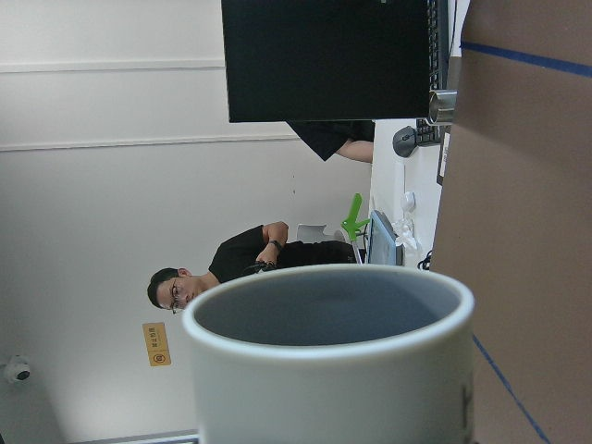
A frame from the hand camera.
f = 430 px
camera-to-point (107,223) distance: 266 cm
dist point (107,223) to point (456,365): 283 cm
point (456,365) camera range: 10 cm
